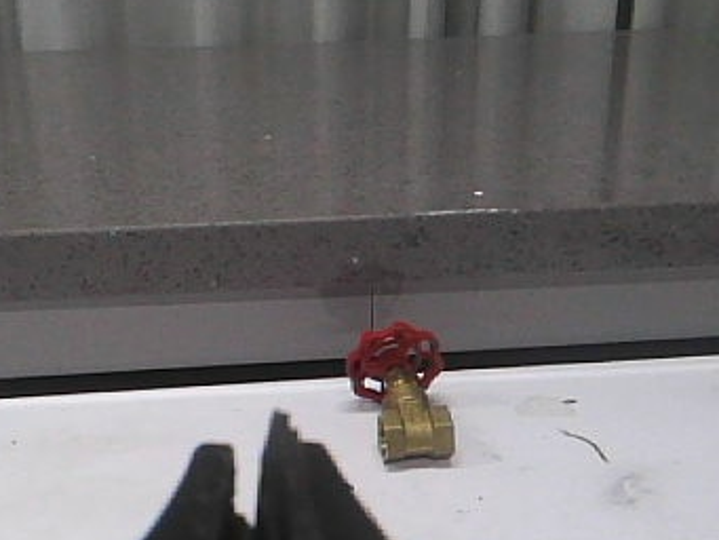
Of the spot at [542, 338] and the spot at [414, 32], is the latter farther from the camera? Answer yes or no.
Yes.

Give me the range from the camera to the spot at [135, 500]. [inches] Just the number.
18.5

From this vantage point, how far off is the spot at [62, 252] in inches? Just the number.
21.3

Does the spot at [254, 197] sit beyond the 10 inches mark from the camera? Answer yes or no.
Yes.

How far does the spot at [190, 5] lie from the point of view of this shot in inches? Just the number.
44.4

Can you measure the spot at [62, 252] to the spot at [542, 338] in inches? Just the number.
11.0

Can you tell if the spot at [51, 39] is more than 30 inches away from the camera? Answer yes or no.
Yes.

